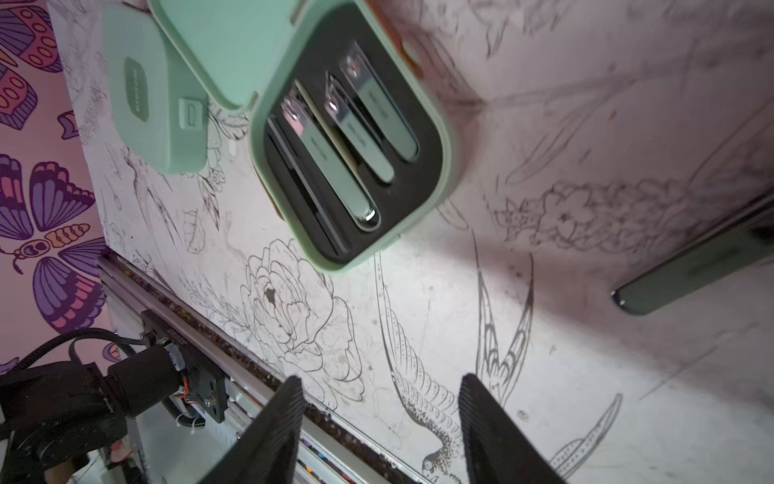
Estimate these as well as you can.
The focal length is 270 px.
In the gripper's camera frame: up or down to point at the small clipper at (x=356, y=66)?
Up.

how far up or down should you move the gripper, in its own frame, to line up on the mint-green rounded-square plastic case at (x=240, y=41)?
11.3 cm up.

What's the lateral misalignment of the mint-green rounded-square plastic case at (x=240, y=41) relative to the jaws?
8.7 cm to the left.

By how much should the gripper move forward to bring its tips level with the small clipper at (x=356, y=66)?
8.4 cm.

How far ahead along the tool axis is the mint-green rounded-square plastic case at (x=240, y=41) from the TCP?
13.2 cm.

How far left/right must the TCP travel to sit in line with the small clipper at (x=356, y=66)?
1.3 cm to the left.

